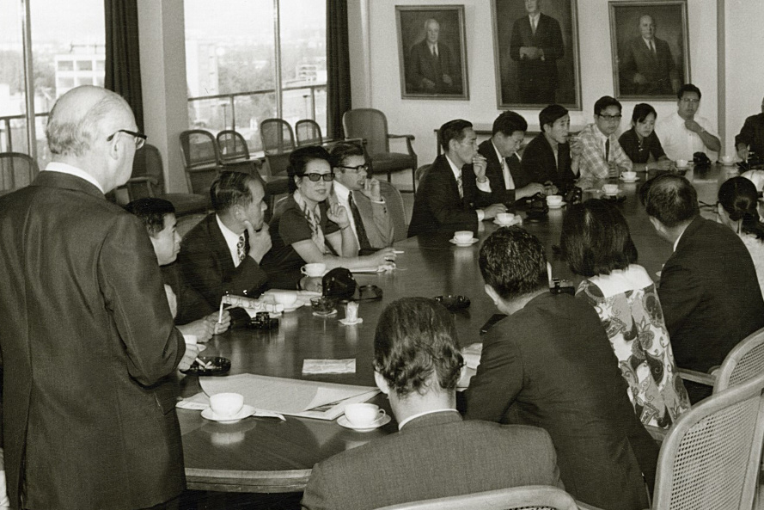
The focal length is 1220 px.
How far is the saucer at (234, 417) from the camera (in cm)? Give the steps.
Edge pixels: (201, 416), (254, 412)
Physical span: about 13.9 cm
Span in the image = sqrt((254 - 201)^2 + (416 - 412)^2) = 53 px
Distance = focal length * physical span / span in the image = 1220 * 13.9 / 53 = 320.0 cm
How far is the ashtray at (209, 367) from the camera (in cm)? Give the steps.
Edge pixels: (182, 371), (229, 371)
Physical span: about 13.9 cm
Span in the image = 229 - 182 = 47 px
Distance = focal length * physical span / span in the image = 1220 * 13.9 / 47 = 360.8 cm
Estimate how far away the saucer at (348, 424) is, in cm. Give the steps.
Edge pixels: (338, 425), (391, 418)
Physical span: about 13.7 cm
Span in the image = sqrt((391 - 338)^2 + (425 - 418)^2) = 53 px
Distance = focal length * physical span / span in the image = 1220 * 13.7 / 53 = 315.4 cm
